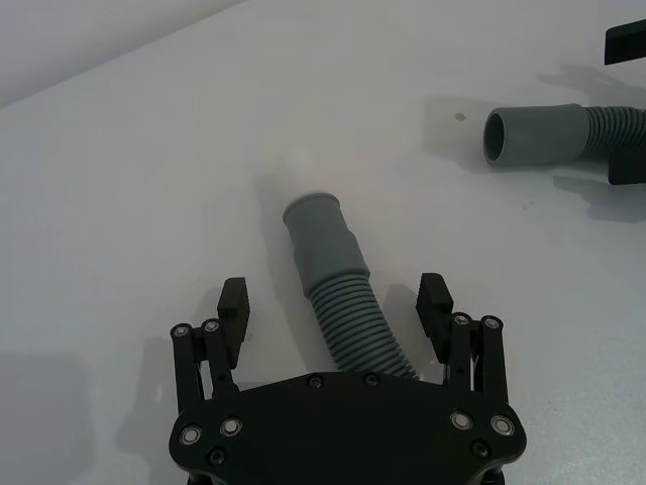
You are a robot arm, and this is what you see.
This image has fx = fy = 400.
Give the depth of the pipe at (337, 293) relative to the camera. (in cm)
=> 12.4 centimeters
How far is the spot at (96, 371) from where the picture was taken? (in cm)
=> 12.5 centimeters
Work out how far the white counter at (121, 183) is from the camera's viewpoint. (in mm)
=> 161 millimeters
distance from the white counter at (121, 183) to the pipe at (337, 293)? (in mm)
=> 102 millimeters
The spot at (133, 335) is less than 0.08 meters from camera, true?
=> no
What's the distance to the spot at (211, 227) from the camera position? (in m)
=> 0.154 meters
